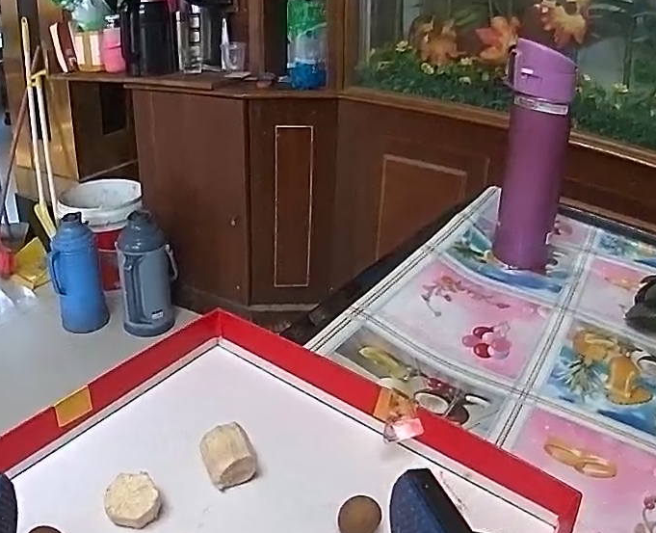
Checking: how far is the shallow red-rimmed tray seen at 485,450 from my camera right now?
31 cm.
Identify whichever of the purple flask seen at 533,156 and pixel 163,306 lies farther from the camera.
Pixel 163,306.
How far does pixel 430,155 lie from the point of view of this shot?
146 cm.
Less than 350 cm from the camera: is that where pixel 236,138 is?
Yes.
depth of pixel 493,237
62 cm.
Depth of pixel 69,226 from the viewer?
159 cm.
